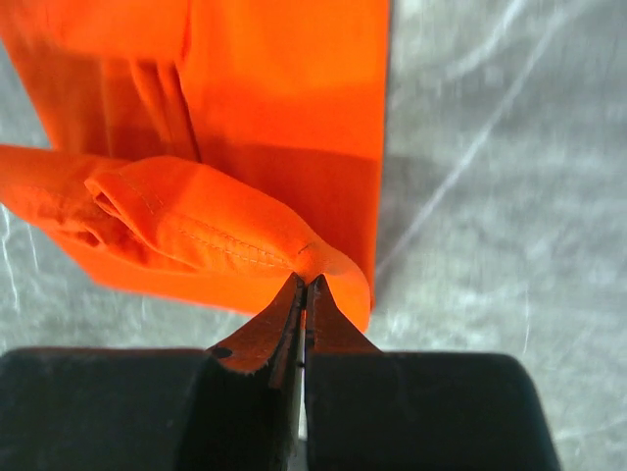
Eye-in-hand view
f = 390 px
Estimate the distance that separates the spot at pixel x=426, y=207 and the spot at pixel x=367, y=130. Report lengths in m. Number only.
0.061

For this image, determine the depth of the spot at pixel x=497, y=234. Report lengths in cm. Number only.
22.8

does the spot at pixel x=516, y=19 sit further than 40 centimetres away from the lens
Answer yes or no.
no

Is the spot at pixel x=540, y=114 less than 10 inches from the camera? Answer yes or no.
yes

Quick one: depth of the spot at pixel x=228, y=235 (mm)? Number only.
155

